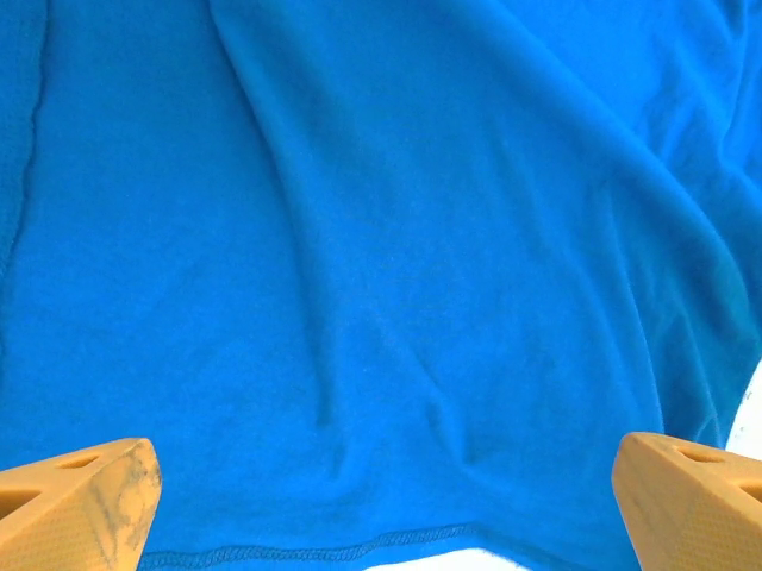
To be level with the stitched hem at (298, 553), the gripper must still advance 7 cm.
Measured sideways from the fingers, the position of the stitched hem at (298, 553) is 4 cm to the left.
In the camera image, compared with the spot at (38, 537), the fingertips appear higher.
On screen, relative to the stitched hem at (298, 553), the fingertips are higher.
